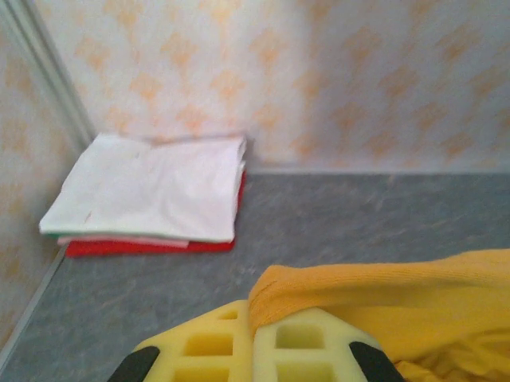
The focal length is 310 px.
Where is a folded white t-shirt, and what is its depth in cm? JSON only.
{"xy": [151, 187], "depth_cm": 50.4}
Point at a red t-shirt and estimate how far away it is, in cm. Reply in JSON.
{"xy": [151, 247], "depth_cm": 47.9}
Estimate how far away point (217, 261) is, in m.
0.475
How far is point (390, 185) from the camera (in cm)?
57.1
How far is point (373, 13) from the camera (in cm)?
44.5
